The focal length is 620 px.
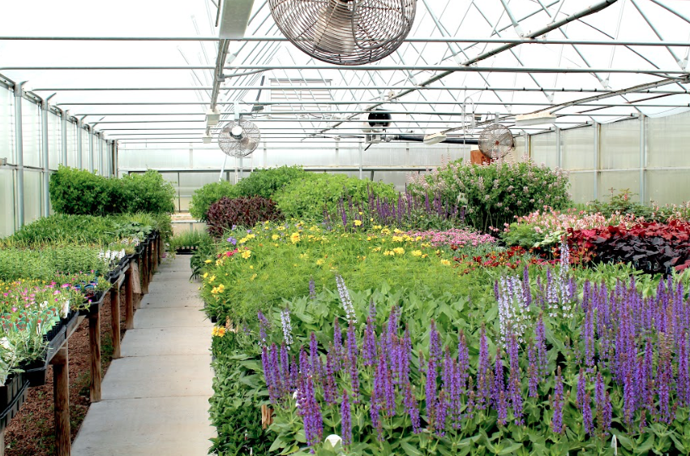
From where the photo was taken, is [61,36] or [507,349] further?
[61,36]

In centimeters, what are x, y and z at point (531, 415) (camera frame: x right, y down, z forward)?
(55, 55, 183)

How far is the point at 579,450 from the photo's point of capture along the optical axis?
5.90 ft

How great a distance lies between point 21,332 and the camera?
107 inches

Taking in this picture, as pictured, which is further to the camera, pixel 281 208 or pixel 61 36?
pixel 281 208

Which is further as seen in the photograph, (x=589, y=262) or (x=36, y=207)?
(x=36, y=207)

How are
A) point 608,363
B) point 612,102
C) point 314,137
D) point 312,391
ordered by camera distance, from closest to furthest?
point 312,391
point 608,363
point 612,102
point 314,137

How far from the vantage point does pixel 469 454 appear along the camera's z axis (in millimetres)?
1759

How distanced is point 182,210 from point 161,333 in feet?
40.6

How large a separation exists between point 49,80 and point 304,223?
4.48m

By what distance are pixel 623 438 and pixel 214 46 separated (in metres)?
9.58

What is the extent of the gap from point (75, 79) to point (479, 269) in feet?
22.3

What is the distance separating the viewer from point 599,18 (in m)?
8.91

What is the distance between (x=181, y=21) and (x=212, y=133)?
7552 millimetres

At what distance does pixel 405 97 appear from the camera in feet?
46.8

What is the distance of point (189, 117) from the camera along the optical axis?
13.4 metres

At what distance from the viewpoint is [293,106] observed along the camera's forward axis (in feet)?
49.6

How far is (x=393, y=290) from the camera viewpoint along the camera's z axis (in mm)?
3262

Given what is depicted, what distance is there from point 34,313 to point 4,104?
16.5ft

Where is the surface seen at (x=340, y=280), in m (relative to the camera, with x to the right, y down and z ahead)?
(-0.02, 0.21, 2.52)

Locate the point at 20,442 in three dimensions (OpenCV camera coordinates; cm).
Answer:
(-200, 132, 383)

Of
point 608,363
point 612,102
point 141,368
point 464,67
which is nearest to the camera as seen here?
point 608,363

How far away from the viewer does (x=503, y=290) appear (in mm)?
2289
